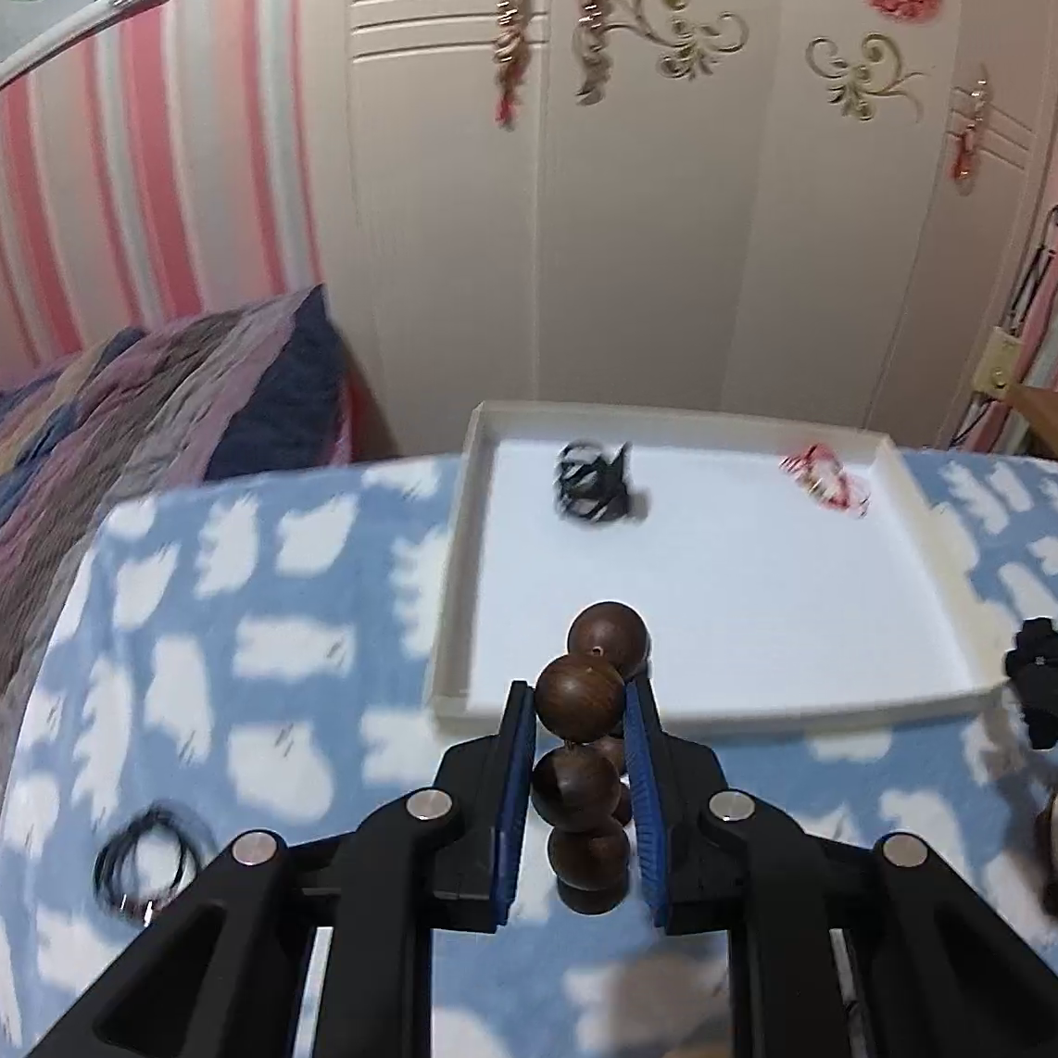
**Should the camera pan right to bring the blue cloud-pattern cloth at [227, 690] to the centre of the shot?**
no

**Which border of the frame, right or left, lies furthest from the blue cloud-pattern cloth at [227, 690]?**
right

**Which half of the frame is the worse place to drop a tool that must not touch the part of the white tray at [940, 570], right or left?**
right

